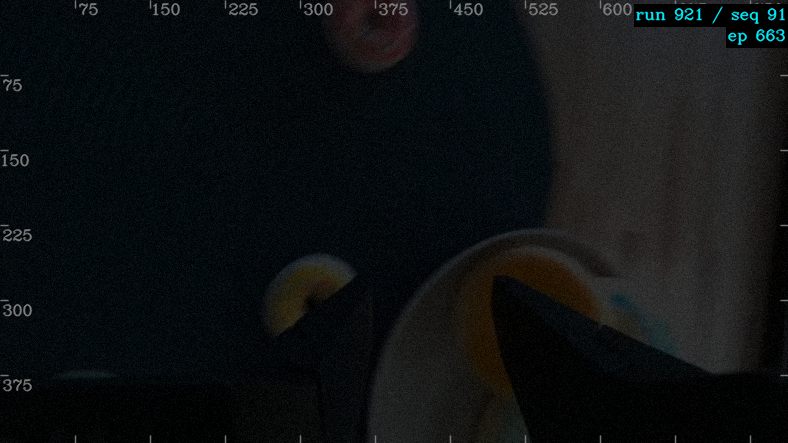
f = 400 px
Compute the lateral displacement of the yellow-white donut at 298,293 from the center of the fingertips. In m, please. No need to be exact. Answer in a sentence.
The sideways correction needed to align the end effector with the yellow-white donut at 298,293 is 0.06 m to the left.
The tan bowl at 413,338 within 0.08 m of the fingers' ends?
Nope
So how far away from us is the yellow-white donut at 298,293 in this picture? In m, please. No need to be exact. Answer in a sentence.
From where the picture was taken, the yellow-white donut at 298,293 is about 0.20 m away.
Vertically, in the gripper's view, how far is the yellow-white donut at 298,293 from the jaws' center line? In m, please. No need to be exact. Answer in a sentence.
Seen from the wrist camera, the yellow-white donut at 298,293 sits off the gripper axis vertically, at 0.05 m down.
